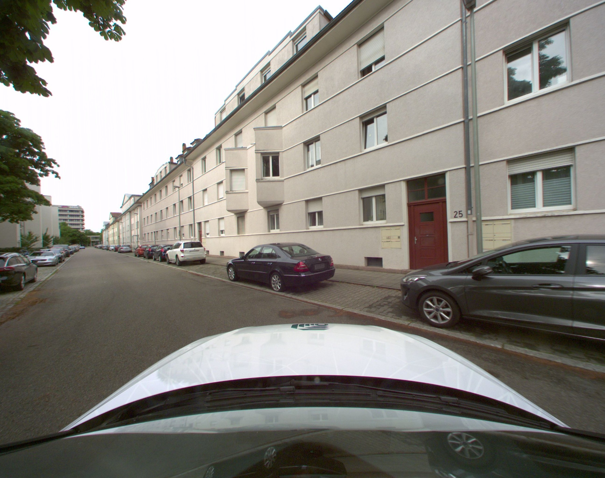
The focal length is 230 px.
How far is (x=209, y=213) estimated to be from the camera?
20868 millimetres

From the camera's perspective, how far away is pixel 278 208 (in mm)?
13379

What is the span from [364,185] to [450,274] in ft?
20.3

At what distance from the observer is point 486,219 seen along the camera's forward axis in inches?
259

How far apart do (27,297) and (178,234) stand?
21.5 metres

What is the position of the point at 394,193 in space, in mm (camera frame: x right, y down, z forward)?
(3265, -1624, 8418)

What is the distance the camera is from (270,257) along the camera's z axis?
24.0 feet

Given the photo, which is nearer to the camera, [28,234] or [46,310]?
[46,310]

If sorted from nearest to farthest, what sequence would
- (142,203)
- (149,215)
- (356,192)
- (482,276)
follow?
(482,276)
(356,192)
(149,215)
(142,203)

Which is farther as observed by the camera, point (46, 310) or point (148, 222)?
point (148, 222)

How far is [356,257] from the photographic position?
9.68 m

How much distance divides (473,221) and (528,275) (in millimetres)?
4331

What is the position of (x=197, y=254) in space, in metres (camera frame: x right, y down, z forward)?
(-7.45, 1.14, 15.40)

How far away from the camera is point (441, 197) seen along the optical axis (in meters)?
7.46

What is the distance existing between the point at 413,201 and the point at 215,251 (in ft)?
54.7

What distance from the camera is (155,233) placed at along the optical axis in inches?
1456

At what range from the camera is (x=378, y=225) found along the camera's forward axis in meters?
8.91

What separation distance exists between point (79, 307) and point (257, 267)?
4749mm

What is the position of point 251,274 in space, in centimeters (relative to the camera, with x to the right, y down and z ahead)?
(-199, 131, 808)

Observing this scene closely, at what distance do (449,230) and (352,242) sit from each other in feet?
12.1

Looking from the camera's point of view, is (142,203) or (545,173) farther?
(142,203)

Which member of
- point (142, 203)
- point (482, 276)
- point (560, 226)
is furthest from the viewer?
point (142, 203)

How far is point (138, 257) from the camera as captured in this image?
1044 inches
